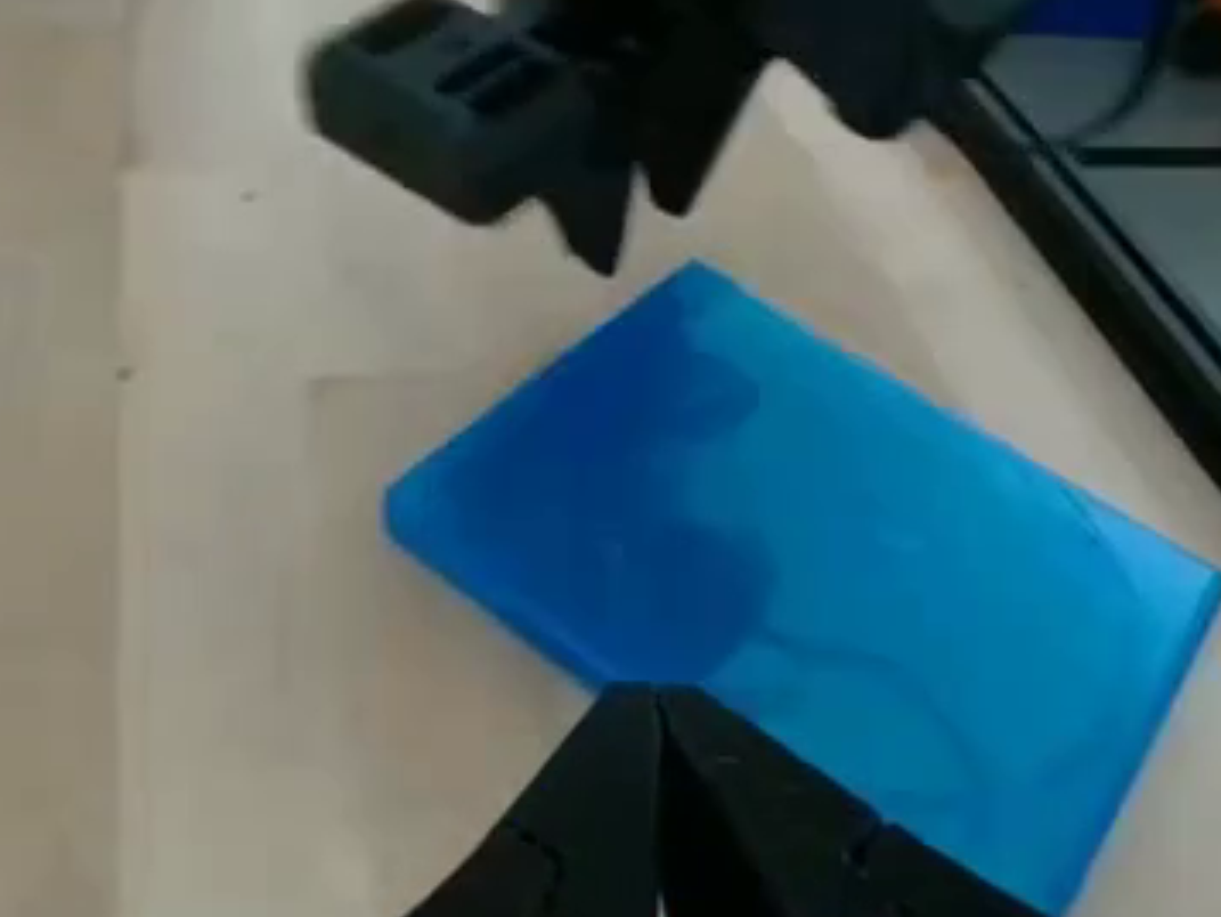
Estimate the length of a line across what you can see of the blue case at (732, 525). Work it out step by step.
Actual span ~ 17.7 cm
Edges: (511, 393), (1136, 766)
Span in the image = sqrt((1136 - 511)**2 + (766 - 393)**2) = 728 px
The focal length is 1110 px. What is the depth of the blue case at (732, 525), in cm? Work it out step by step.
Depth = focal length * actual span / span in the image = 1110 * 17.7 / 728 = 27.0 cm
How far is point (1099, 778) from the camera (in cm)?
24.7
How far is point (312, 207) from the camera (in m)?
0.353
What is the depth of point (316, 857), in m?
0.220
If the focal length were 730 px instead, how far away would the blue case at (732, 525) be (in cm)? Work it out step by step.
Depth = focal length * actual span / span in the image = 730 * 17.7 / 728 = 17.7 cm
